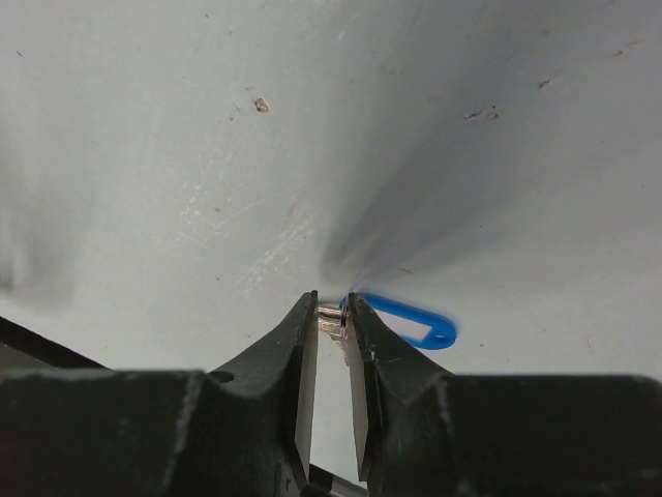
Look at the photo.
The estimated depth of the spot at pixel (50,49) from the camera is 122 mm.
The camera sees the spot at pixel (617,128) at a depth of 105 mm.
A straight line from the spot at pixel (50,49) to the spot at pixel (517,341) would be 200 mm long.
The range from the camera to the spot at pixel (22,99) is 137 mm.
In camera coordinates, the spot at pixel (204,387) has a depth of 35 mm.
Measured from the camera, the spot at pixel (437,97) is 109 mm away.
